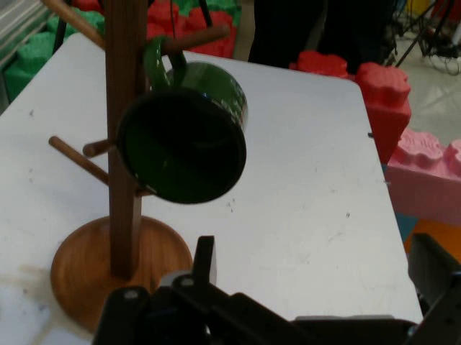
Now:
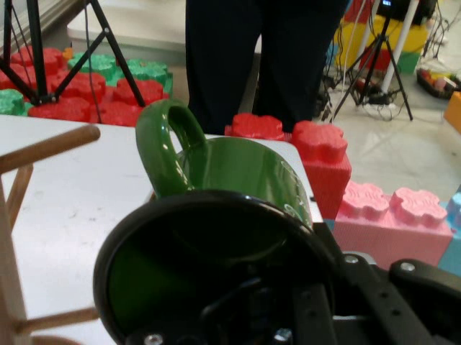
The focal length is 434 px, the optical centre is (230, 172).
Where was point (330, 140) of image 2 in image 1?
[393, 83]
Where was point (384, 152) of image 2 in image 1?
[445, 106]
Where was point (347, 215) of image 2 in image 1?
[400, 161]
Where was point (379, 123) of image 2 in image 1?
[444, 77]
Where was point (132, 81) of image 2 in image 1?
[206, 10]
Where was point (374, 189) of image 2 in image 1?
[430, 138]
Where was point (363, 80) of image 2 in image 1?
[433, 30]
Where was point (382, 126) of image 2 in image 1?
[447, 80]
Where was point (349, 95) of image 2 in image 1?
[417, 44]
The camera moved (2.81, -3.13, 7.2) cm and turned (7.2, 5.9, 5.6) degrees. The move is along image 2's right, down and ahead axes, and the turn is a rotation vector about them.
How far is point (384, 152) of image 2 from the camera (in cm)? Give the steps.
Match in image 1: (445, 106)
Lens distortion: small
With the camera's turn undone = (445, 106) rotated by (-7.2, -5.9, -5.6) degrees = (385, 145)
Parallax in y = 145 - 152 = -7 px, too small to triangulate
Estimated depth: about 221.7 cm
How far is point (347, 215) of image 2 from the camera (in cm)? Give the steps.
Match in image 1: (400, 161)
Lens distortion: small
With the camera's turn undone = (400, 161) rotated by (-7.2, -5.9, -5.6) degrees = (351, 201)
Parallax in y = 201 - 215 = -14 px
Pixels from centre = 201 - 172 = 29 px
Depth = (focal length * move down - pixels from centre * move ahead) / parallax = (434 * (-3.13) - 29 * 7.2) / (-14) = (-1358.42 - 208.8) / (-14) = -1567.22 / (-14) = 111.9 cm
